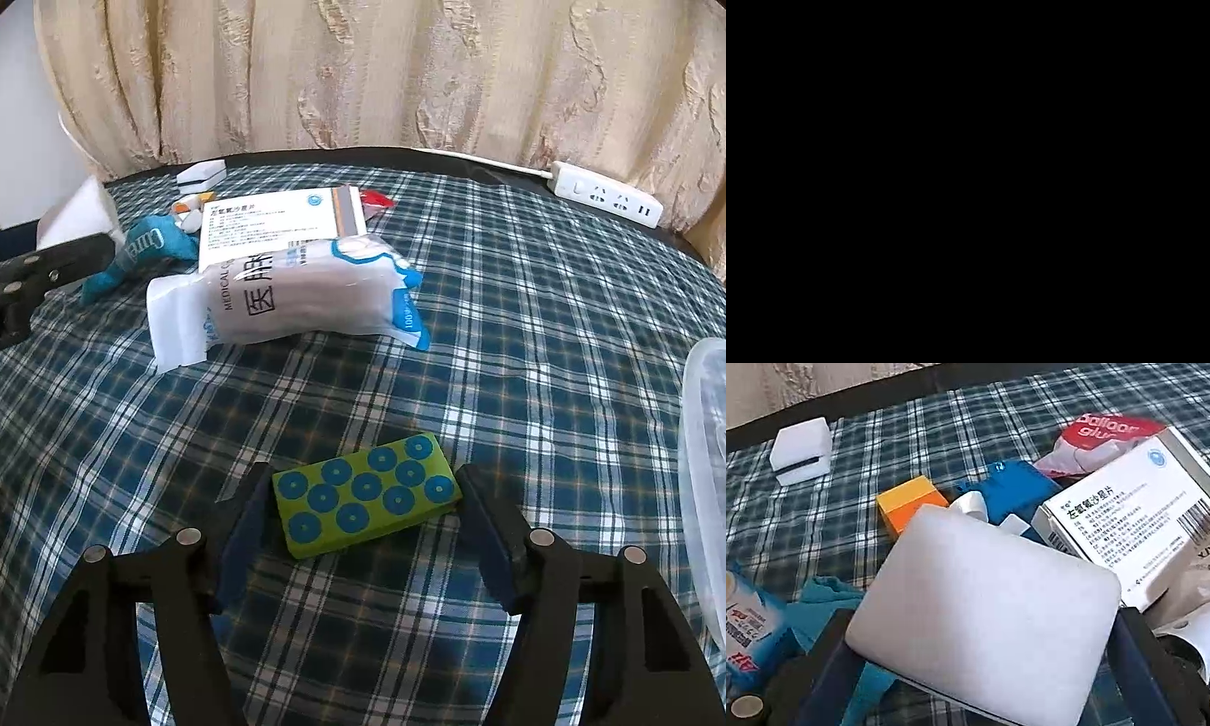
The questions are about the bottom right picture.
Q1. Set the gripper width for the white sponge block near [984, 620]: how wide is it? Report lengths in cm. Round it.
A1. 6 centimeters or so.

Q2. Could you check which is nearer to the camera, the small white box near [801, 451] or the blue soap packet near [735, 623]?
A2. Closer: the blue soap packet

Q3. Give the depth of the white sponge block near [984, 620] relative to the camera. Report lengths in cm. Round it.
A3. Around 10 centimeters.

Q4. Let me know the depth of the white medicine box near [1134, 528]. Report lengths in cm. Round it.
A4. Estimated at 19 centimeters.

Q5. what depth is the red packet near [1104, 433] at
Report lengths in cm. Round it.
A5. Roughly 28 centimeters.

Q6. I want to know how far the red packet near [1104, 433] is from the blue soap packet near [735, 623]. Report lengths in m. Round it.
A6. Looks like 0.25 meters.

